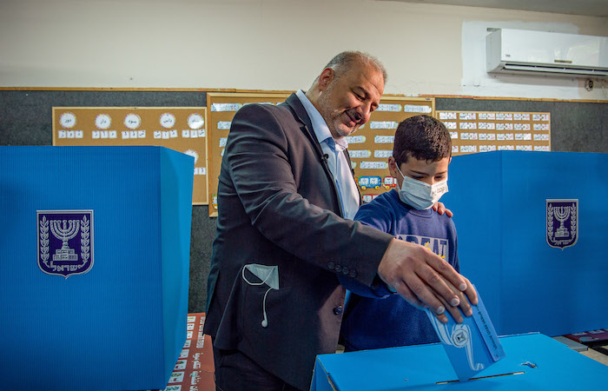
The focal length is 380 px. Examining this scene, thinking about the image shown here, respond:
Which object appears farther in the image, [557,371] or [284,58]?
[284,58]

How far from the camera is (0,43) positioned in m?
2.73

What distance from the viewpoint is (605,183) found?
4.49 ft

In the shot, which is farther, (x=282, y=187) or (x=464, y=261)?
(x=464, y=261)

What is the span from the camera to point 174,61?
113 inches

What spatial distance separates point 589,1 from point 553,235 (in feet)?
9.67

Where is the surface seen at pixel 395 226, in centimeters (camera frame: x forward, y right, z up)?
(89, 21, -7)

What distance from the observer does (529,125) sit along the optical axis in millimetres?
3377

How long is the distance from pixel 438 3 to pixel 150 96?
7.99 feet

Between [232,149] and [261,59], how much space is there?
2.38 metres

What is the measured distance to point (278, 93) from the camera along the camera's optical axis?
117 inches

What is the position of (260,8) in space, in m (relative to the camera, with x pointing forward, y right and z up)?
(2.95, -0.34, 1.43)

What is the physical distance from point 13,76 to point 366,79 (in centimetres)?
285

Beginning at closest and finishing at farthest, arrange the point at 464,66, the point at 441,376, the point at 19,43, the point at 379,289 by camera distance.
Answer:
1. the point at 441,376
2. the point at 379,289
3. the point at 19,43
4. the point at 464,66

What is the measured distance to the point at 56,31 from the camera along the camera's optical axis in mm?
2771

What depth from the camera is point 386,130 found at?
123 inches

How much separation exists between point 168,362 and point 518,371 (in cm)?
90

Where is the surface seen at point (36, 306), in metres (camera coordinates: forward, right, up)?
(1.00, -0.70, -0.29)

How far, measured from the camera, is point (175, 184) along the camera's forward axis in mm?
1244

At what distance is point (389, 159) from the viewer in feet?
3.31

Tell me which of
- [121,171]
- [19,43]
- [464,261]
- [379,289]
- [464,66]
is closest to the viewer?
[379,289]

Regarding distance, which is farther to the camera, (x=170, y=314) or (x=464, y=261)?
(x=464, y=261)

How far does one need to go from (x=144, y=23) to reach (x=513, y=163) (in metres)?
2.70
